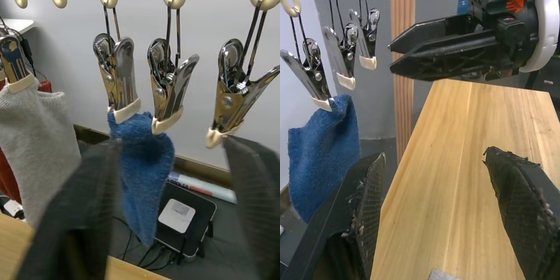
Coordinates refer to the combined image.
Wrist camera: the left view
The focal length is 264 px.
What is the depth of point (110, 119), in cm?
18.5
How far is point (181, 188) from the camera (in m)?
1.04
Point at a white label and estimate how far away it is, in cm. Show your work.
Position in the image: (180, 215)
Opposite edges: (163, 208), (190, 222)
Apparent size = √((190 - 163)² + (222 - 208)²) = 30 px
True size ≈ 10.6 cm
Depth = focal length × true size / apparent size = 264 × 10.6 / 30 = 93.3 cm
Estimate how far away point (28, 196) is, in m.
0.26
